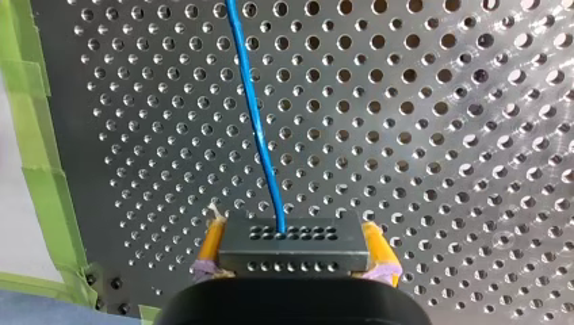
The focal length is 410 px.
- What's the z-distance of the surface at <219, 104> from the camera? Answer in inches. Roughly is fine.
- 11 in
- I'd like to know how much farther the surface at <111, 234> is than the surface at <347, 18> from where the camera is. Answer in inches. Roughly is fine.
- 5 in
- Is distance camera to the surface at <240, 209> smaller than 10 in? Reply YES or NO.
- NO
